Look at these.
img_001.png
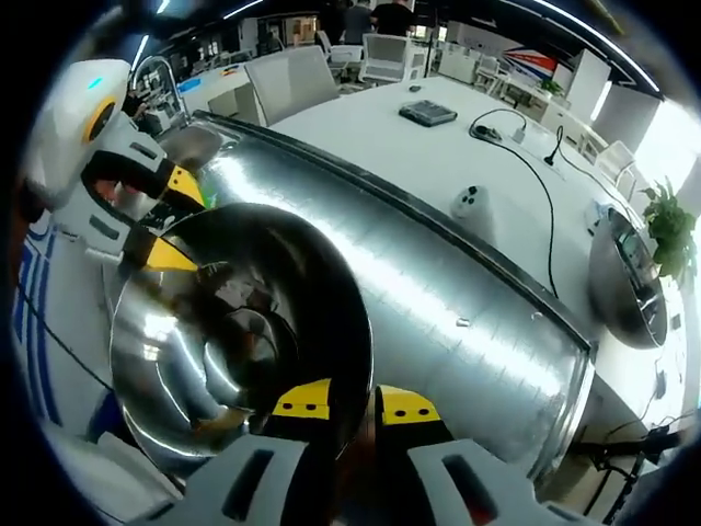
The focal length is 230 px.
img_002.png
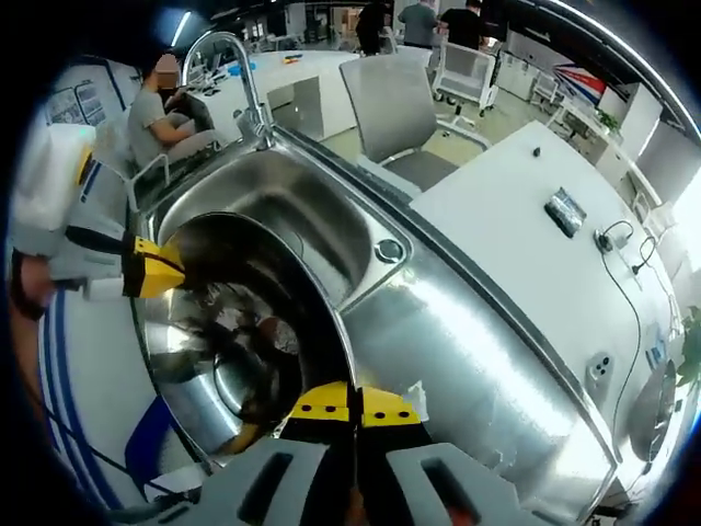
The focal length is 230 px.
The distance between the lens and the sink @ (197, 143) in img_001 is 39.7 cm.
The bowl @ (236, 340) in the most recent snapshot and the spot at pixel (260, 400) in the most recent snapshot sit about 5.1 cm from each other.
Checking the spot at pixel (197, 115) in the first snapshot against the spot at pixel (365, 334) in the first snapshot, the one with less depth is the spot at pixel (365, 334) in the first snapshot.
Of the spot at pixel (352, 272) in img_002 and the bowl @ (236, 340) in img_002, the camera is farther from the spot at pixel (352, 272) in img_002.
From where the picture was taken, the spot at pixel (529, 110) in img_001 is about 238.9 cm away.
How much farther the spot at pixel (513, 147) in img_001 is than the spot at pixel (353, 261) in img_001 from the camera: 26.9 cm.
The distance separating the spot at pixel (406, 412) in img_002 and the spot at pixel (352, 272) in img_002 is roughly 35.7 cm.
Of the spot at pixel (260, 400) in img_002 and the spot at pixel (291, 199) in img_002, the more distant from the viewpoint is the spot at pixel (291, 199) in img_002.
